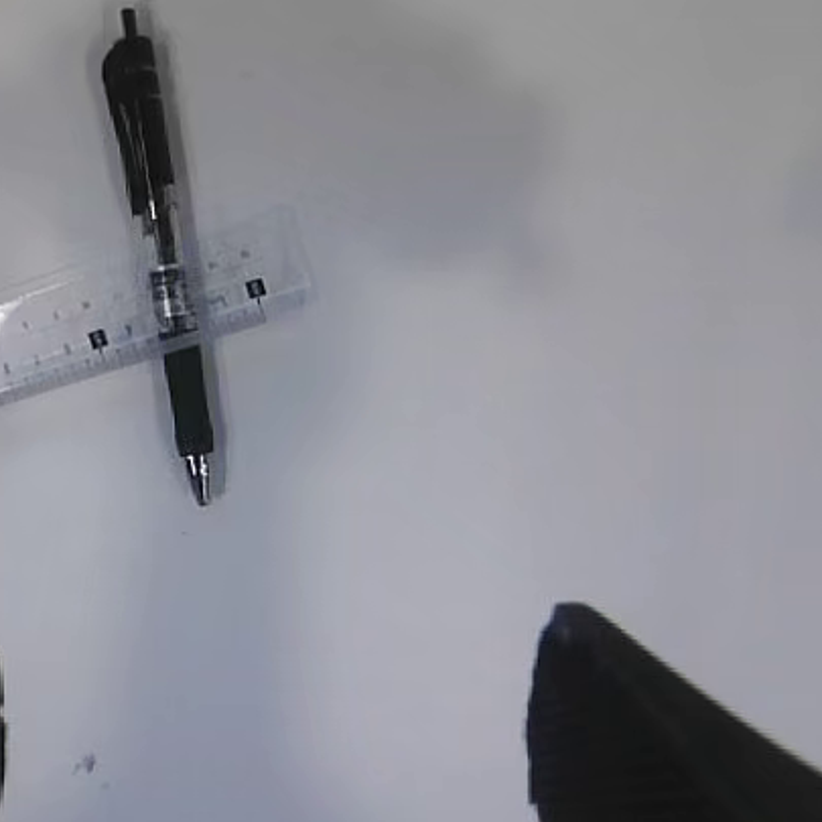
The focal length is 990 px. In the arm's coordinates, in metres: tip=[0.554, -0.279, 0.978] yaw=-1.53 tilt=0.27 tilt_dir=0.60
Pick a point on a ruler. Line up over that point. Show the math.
Ruler: pixel (63, 329)
Where the gripper would land: (333, 393)
Gap right in the image ≈ -0.081 m
Gap up in the image ≈ 0.019 m
Image right, in the arm's axes = (cos(yaw), sin(yaw)) = (cos(-1.53), sin(-1.53)) = (0.041, -0.999)
Image up, in the arm's axes = (-sin(yaw), cos(yaw)) = (0.999, 0.041)
Move = gap right × image right + gap up × image up = -0.081 × (0.041, -0.999) + 0.019 × (0.999, 0.041) = (0.016, 0.082) m
Target = tip + move = (0.554, -0.279) + (0.016, 0.082) = (0.570, -0.197) m
Length of the move = √(0.016² + 0.082²) = 0.084 m
Lined up to begin with (within 0.02 m)? 0.084 ≥ 0.02, so no
